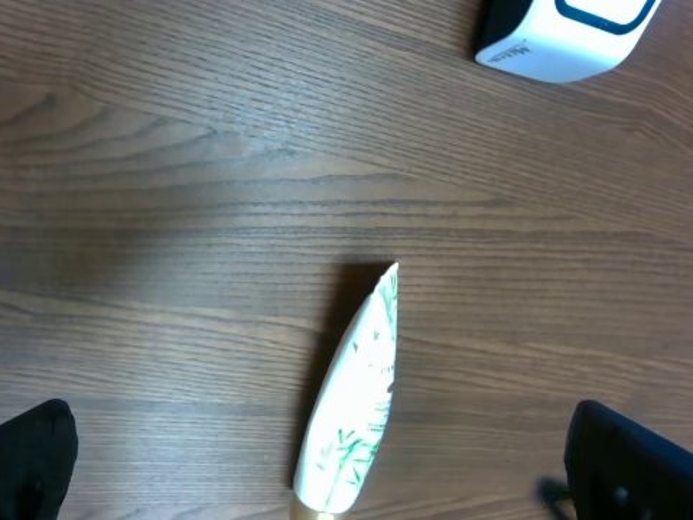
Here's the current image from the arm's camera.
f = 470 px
point (344,491) or point (627,174) nearer camera - Point (344,491)
camera-to-point (599,93) distance - 39.5 cm
point (406,65) distance to camera - 32.9 cm
